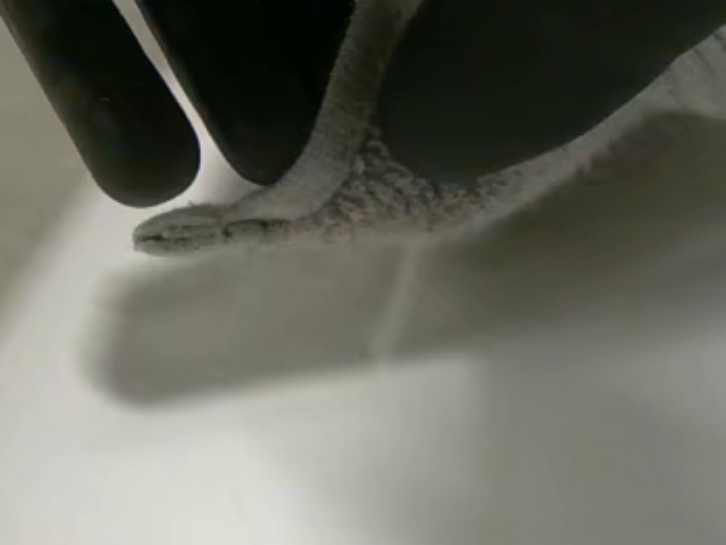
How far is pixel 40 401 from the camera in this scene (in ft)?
1.630

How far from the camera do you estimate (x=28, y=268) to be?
0.642 m

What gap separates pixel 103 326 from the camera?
0.493m

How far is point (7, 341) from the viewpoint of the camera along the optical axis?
1.976 ft

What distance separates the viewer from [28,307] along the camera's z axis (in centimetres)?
60.9

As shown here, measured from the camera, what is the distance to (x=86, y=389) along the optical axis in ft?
1.519
